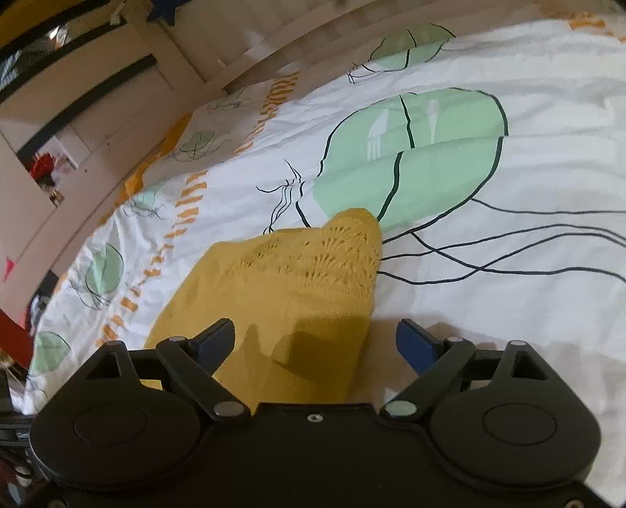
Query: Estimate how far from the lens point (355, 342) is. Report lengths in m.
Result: 0.134 m, roughly.
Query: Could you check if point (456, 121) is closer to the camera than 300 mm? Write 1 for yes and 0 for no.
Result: 1
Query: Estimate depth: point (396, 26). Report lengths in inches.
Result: Looks like 24.7 in.
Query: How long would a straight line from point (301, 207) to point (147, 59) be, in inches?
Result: approx 45.6 in
